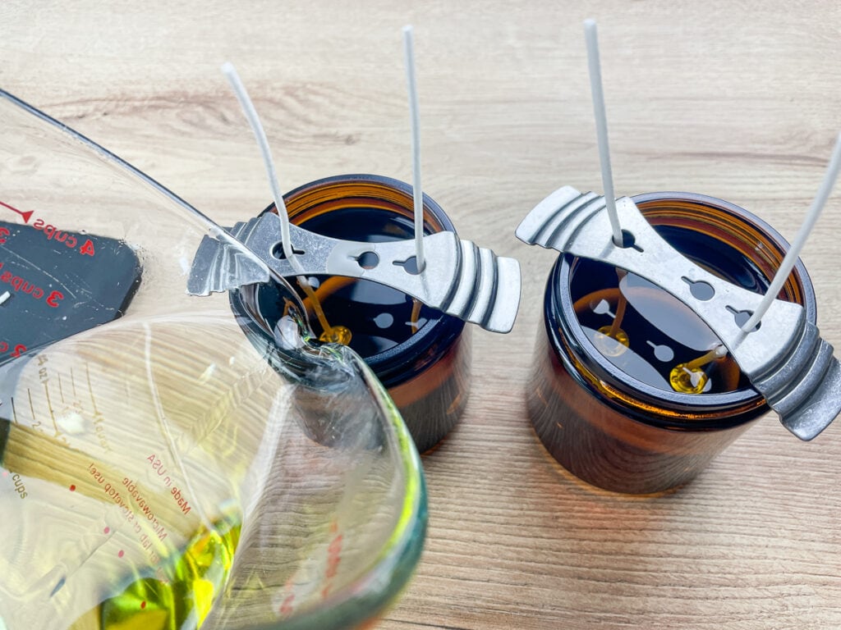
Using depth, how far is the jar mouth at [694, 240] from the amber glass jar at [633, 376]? 5.8 cm
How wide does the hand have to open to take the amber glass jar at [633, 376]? 7.6 cm
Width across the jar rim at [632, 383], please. 7.6 cm
